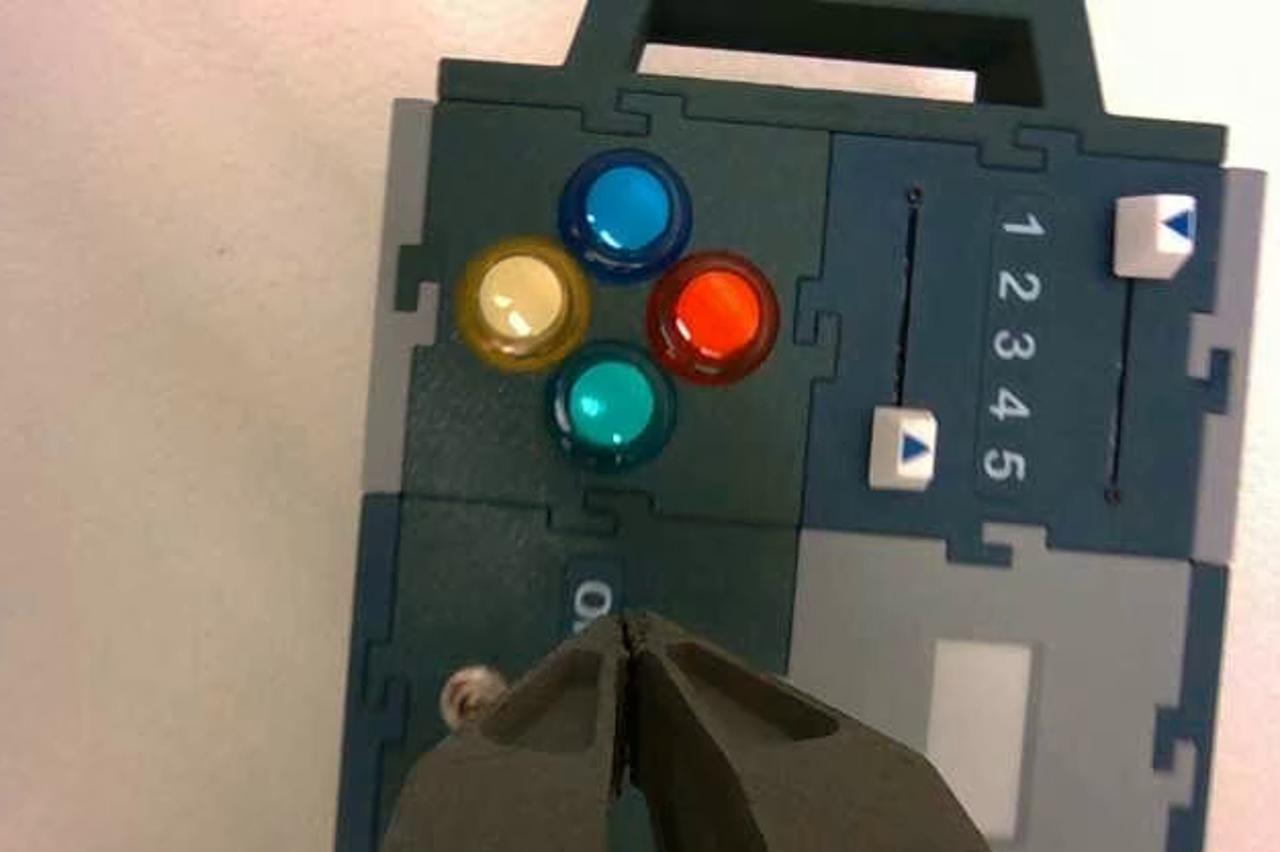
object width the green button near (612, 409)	3.0 centimeters.
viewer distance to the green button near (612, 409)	20.8 centimeters.
